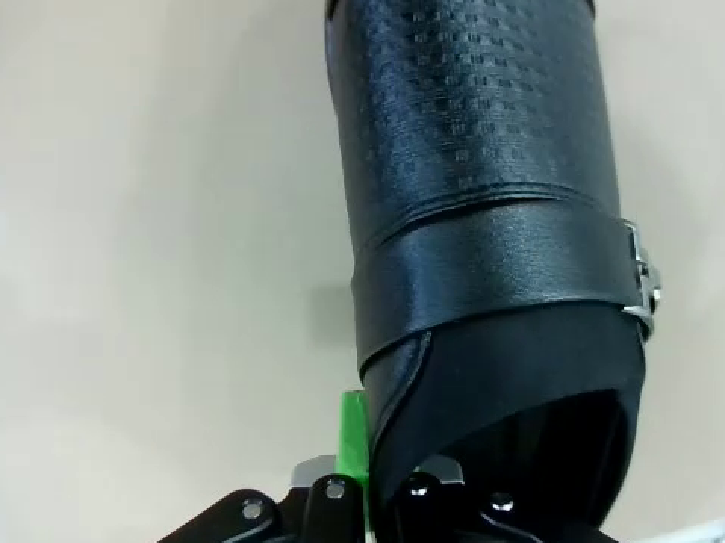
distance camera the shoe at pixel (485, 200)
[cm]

Approx. 9.9 centimeters.

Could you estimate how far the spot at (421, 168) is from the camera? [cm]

Approx. 10.5 centimeters.

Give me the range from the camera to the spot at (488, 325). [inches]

Approx. 3.7 inches.

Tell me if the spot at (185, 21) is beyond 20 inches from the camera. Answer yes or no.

No.

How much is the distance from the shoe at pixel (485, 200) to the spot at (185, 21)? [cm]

Approx. 17.4 centimeters.

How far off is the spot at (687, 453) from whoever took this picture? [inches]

Approx. 10.0 inches.

